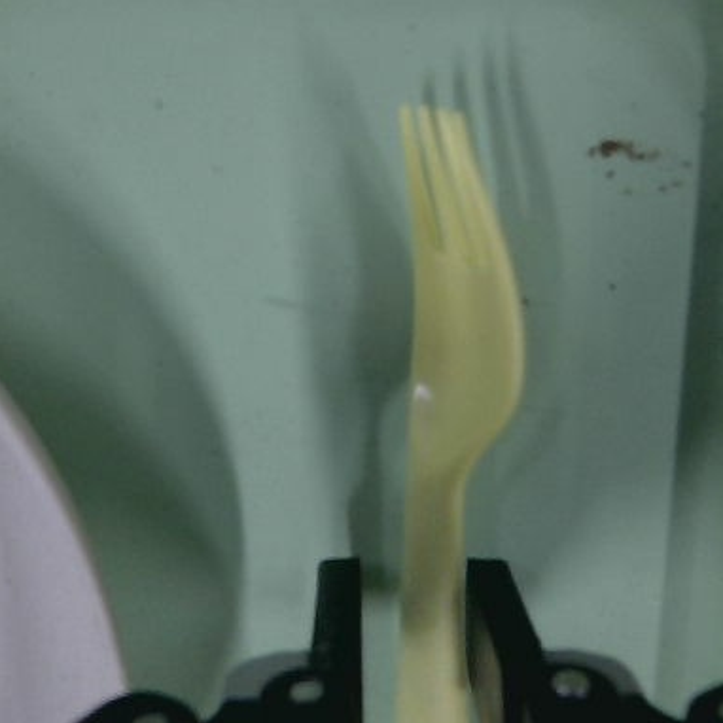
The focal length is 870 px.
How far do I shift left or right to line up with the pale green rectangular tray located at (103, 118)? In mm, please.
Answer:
Probably 52 millimetres left.
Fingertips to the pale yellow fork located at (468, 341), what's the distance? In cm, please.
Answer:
Distance is 5.4 centimetres.
